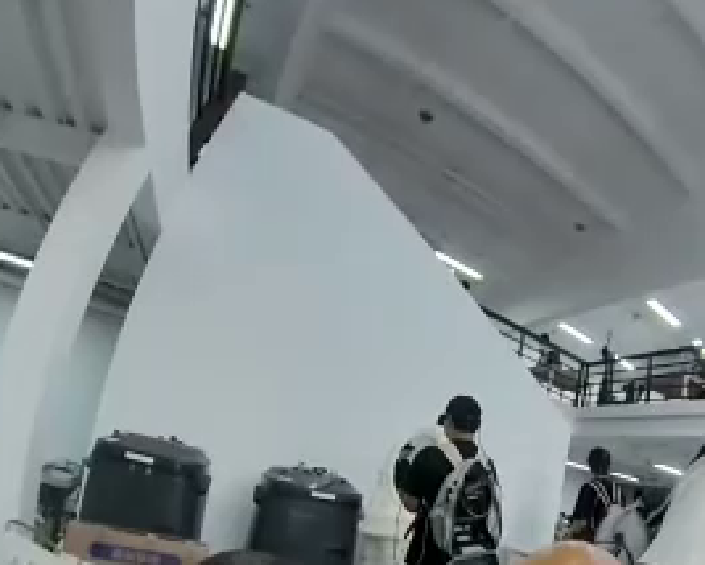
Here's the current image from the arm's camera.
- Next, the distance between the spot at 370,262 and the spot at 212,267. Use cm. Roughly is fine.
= 110
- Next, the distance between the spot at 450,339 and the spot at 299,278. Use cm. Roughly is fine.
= 123
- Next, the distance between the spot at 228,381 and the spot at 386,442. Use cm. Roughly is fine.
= 113
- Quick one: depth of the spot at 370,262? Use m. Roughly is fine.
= 3.10
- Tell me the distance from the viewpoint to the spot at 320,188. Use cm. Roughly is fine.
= 315
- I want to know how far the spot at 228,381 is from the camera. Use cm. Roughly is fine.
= 249
